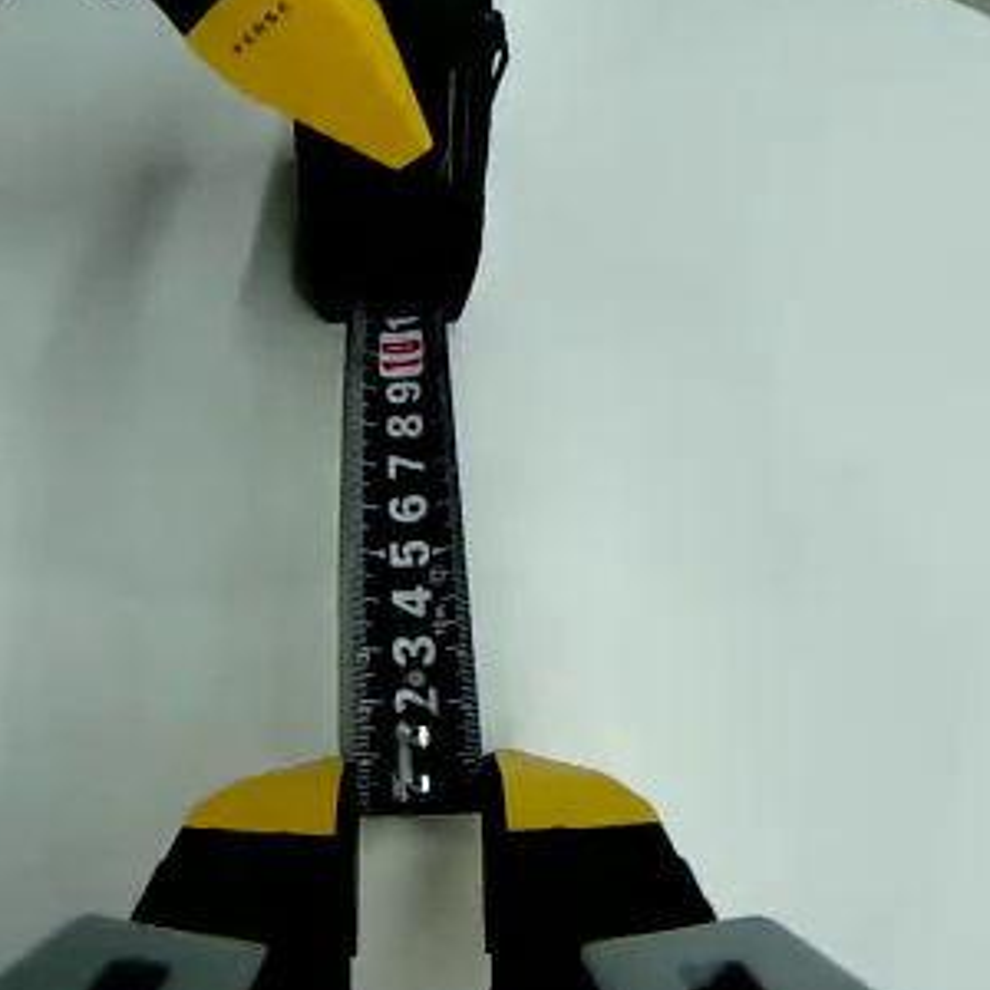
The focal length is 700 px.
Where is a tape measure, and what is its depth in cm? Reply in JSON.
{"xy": [414, 744], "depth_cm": 11.4}
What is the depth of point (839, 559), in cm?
14.8
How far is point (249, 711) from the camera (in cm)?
13.1
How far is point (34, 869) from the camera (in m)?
0.11
